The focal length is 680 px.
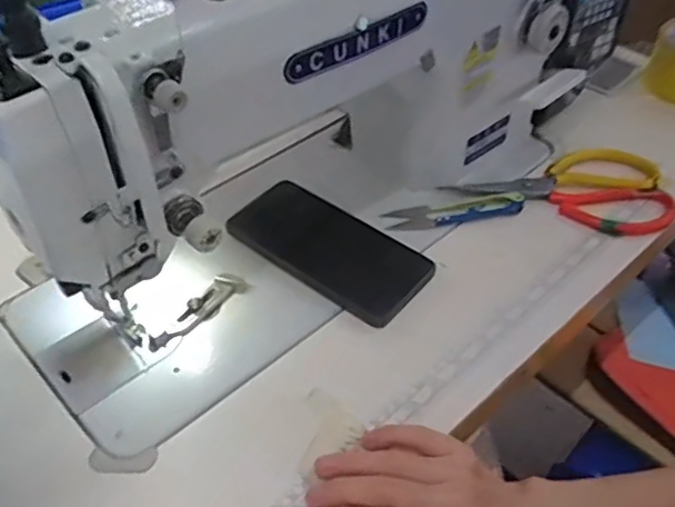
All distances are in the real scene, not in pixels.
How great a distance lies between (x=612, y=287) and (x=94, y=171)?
16.20 inches

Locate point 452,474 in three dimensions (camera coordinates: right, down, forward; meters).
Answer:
(0.070, 0.134, 0.415)

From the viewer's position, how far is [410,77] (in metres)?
0.498

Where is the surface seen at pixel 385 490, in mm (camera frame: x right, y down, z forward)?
(28, 137, 397)

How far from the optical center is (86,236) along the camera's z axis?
0.379 metres

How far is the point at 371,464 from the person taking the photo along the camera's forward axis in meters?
0.413

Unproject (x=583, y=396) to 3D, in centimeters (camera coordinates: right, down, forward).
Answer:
(26.0, 15.1, 72.3)

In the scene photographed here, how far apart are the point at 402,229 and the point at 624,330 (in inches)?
14.32

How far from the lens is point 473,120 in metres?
0.589

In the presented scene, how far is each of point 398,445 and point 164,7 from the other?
29.3cm

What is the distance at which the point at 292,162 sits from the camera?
67.9 cm

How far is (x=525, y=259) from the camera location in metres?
0.553

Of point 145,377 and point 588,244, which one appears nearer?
point 145,377

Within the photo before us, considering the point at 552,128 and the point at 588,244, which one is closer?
the point at 588,244

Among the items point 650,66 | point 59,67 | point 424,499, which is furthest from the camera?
point 650,66

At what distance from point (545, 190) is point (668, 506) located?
0.891 ft

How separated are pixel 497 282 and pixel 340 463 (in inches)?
7.86

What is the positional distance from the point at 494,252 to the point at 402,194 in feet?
0.319

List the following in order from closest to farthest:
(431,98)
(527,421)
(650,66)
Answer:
(431,98) < (650,66) < (527,421)

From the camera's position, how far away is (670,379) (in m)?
0.734

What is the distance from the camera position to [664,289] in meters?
0.811

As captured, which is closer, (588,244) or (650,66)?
(588,244)

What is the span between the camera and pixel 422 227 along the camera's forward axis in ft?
1.887
